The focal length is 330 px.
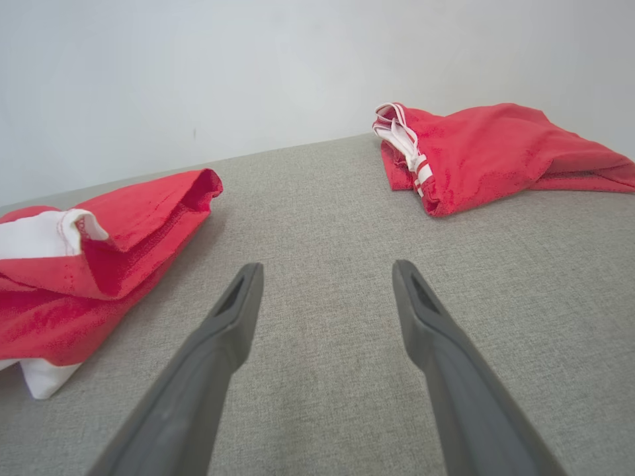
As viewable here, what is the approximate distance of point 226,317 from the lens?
0.283ft

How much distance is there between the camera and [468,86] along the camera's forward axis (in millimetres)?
586

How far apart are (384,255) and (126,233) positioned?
0.172 m

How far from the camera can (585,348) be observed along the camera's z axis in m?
0.152

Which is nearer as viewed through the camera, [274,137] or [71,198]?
[71,198]

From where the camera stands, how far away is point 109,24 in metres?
0.502

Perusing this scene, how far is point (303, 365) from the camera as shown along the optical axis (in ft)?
0.560

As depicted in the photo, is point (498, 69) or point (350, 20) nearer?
point (350, 20)

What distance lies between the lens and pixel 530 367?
14.9 cm

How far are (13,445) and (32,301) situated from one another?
7.4 cm

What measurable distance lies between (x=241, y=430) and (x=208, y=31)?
56.0cm

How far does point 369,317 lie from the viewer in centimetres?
18.7

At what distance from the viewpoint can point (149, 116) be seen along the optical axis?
0.572 metres

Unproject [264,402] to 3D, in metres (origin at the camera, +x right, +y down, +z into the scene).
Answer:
(-0.027, 0.083, 0.159)

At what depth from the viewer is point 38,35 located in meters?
0.501

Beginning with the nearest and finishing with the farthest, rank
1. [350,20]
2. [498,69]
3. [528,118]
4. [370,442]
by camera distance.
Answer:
[370,442], [528,118], [350,20], [498,69]

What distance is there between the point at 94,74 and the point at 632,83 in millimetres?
980

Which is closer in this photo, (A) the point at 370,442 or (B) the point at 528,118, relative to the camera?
(A) the point at 370,442

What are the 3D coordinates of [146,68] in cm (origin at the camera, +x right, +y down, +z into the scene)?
(-26.5, -26.4, 53.6)

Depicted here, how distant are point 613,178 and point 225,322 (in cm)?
33.4

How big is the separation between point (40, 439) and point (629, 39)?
3.123 feet

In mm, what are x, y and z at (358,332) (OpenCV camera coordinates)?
(23, 54, 181)

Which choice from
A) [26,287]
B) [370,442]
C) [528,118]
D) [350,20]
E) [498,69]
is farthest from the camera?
[498,69]
